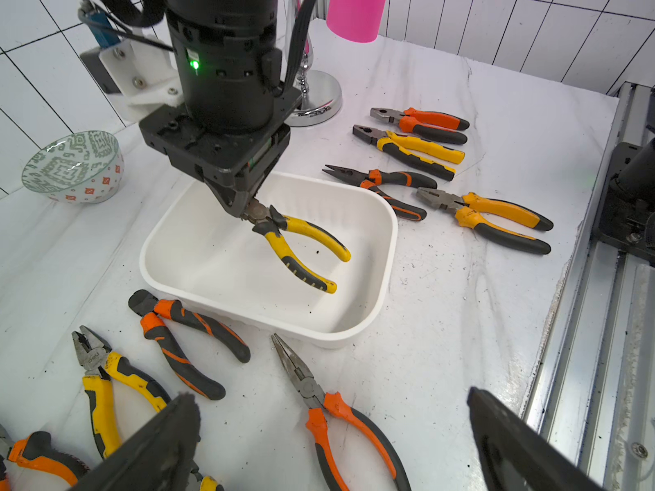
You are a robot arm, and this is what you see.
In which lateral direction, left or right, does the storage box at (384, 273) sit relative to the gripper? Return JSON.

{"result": "right"}

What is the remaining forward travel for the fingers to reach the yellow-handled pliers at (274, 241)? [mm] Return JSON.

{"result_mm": 147}

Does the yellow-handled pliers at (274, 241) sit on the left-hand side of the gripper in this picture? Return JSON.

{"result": true}

